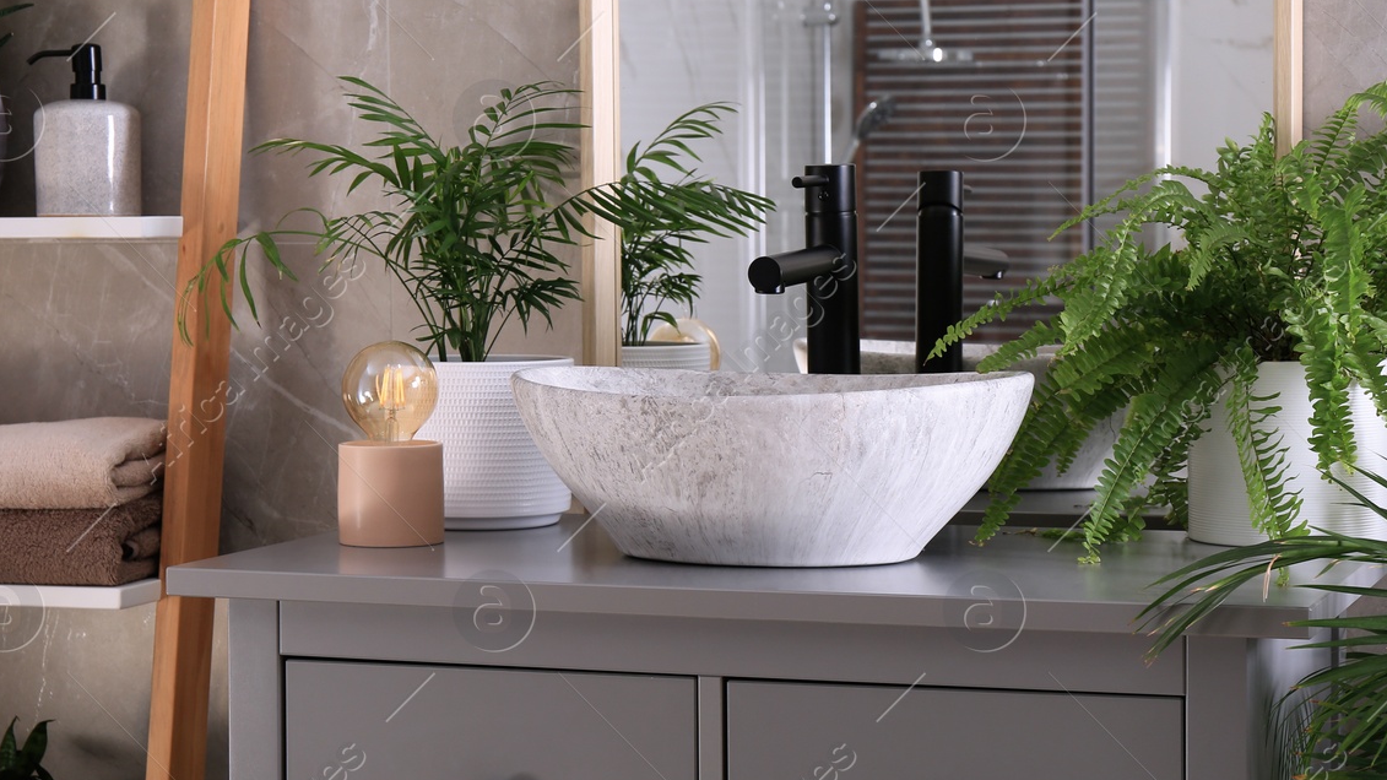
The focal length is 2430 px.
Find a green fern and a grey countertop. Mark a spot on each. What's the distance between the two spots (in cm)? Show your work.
Green fern: pixel (1333, 303), depth ≈ 177.6 cm
Grey countertop: pixel (746, 595), depth ≈ 175.9 cm
Gap in the image plane ≈ 47.8 cm
Depth gap = 177.6 - 175.9 = 1.7 cm
Total distance = √(gap in the image plane² + depth gap²) = √(47.8² + 1.7²) = 47.8 cm
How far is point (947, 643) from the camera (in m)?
1.76
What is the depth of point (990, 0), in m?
2.14
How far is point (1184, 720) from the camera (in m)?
1.73
